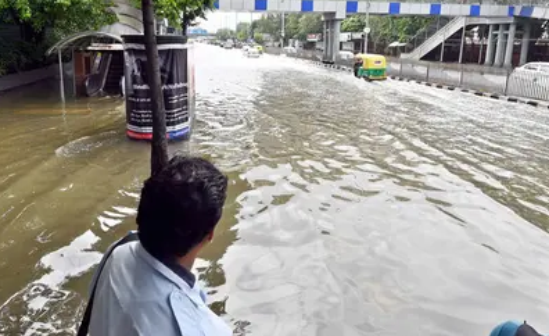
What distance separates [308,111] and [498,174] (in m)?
7.47

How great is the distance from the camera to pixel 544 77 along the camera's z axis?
20.3 m

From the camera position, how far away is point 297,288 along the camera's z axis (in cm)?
483

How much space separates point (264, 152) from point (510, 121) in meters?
8.88

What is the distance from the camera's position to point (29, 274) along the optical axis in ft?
15.5

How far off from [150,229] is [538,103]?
20.7m

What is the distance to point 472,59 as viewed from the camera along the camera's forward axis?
50552mm

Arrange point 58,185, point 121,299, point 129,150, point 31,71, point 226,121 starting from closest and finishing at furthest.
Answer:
point 121,299, point 58,185, point 129,150, point 226,121, point 31,71

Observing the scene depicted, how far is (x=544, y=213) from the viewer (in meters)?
7.35

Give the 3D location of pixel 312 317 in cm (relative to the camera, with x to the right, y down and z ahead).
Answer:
(32, 127, 437)

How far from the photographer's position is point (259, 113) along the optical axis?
15543 mm

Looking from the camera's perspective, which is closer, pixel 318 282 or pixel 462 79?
pixel 318 282

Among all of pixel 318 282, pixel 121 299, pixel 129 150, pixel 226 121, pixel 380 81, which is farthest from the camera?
pixel 380 81

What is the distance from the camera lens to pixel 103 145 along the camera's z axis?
1031 centimetres

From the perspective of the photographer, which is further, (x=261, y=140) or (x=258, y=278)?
(x=261, y=140)

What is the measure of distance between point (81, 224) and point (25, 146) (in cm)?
486

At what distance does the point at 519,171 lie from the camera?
964 centimetres

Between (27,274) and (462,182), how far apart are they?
683 centimetres

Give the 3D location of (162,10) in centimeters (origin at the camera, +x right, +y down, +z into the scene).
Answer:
(-431, -607, 1918)

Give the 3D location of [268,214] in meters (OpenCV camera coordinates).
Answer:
(-0.09, 0.61, 6.72)

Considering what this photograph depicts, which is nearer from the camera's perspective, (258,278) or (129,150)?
(258,278)

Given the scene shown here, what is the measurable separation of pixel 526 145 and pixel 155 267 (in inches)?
481

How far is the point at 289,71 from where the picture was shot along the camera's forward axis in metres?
34.4
